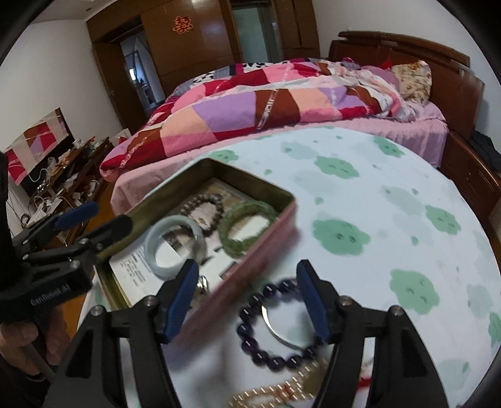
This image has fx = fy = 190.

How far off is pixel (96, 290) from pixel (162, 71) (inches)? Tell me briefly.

~128.3 inches

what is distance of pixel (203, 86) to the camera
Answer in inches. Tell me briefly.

Looks like 32.9 inches.

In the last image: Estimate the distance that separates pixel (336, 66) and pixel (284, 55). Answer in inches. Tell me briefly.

Straight line: 70.4 inches.

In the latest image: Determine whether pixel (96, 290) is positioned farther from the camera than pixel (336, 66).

nope

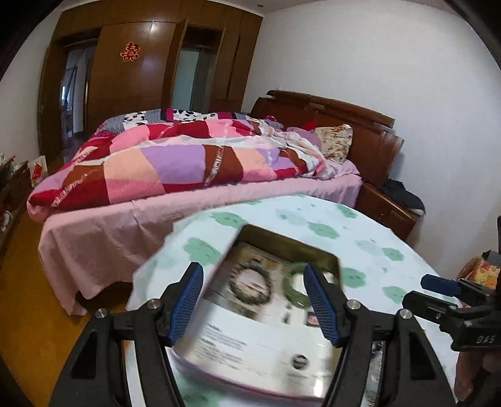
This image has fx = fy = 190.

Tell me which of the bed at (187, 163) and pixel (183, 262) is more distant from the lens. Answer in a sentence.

I'd go with the bed at (187, 163).

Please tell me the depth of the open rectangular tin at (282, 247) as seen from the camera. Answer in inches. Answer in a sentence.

Its depth is about 10.7 inches.

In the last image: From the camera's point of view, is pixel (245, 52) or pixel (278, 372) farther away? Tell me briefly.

pixel (245, 52)

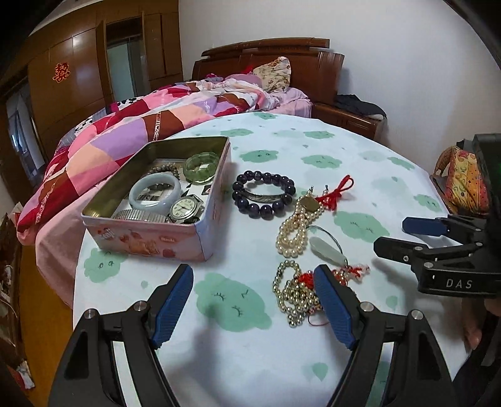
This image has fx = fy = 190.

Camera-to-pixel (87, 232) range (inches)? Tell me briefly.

About 7.5 inches from the camera.

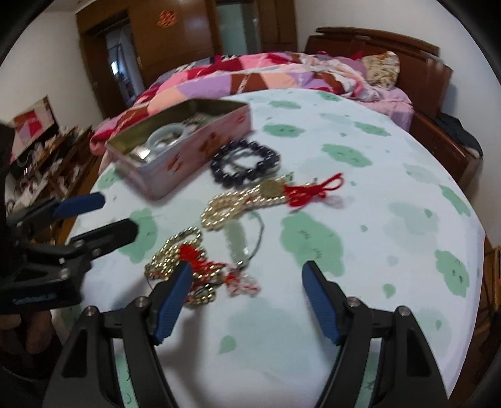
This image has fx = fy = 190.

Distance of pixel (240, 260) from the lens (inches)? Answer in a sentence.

Pixel (240, 260) sits about 5.6 inches away.

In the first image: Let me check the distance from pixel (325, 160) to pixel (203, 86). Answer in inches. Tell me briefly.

About 34.9 inches apart.

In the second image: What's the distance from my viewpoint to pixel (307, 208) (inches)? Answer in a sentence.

The camera is 16.9 inches from pixel (307, 208).

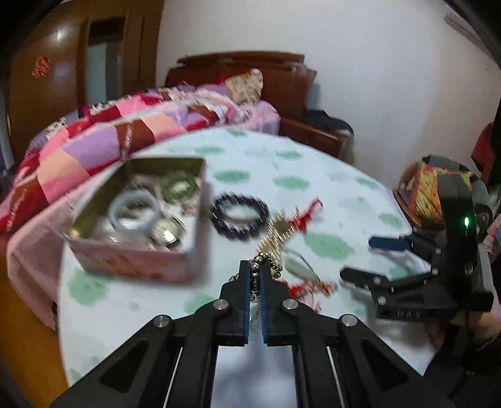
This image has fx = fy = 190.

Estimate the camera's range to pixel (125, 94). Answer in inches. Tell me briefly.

Close to 82.1 inches.

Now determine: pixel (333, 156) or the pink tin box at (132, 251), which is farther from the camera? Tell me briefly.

Looks like pixel (333, 156).

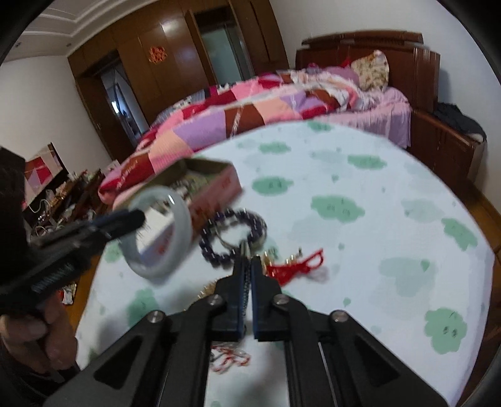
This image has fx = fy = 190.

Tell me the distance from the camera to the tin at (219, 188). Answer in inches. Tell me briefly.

Estimated at 10.7 inches.

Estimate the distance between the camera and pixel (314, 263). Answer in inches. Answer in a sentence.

It's about 7.1 inches away.

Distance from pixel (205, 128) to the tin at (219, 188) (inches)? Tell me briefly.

Close to 25.9 inches.

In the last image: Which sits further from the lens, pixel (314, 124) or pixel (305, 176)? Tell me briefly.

Farther: pixel (314, 124)

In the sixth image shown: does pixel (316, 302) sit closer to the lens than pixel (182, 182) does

yep

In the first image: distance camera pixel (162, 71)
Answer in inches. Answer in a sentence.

Its depth is about 86.0 inches.

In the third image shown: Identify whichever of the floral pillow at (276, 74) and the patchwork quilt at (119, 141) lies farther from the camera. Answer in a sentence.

The floral pillow lies farther out.

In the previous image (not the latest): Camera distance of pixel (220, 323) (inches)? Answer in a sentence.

I'd say 2.8 inches.

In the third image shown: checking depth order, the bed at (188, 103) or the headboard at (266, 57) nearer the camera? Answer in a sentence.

The bed is closest.

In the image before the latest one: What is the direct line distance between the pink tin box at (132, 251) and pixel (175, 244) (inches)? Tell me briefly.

2.6 inches or so.

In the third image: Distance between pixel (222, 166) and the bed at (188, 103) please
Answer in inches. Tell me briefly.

Roughly 37.1 inches in a straight line.

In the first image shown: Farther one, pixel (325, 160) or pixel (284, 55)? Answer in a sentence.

Pixel (284, 55) is further.

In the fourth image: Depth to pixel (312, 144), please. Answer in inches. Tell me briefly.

Somewhere near 9.6 inches.

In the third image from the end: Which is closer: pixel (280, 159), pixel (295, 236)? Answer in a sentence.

Pixel (295, 236) sits closer.

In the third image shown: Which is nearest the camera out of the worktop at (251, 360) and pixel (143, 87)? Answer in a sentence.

The worktop at (251, 360) is closer.

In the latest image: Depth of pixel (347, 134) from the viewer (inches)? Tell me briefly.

13.2 inches or so.

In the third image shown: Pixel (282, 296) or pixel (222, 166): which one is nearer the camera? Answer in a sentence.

Pixel (282, 296) is the nearer one.

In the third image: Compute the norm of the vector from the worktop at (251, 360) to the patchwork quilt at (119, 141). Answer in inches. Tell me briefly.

Roughly 33.3 inches in a straight line.

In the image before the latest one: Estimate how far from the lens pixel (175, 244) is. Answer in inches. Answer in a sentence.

The camera is 8.2 inches from pixel (175, 244).

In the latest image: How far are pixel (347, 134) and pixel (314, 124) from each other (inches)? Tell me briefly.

Somewhere around 3.5 inches.

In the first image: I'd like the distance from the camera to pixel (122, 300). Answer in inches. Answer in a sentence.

That's 6.3 inches.

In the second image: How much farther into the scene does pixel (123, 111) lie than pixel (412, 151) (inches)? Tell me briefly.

Roughly 35.6 inches farther from the camera.

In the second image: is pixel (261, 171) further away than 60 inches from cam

nope

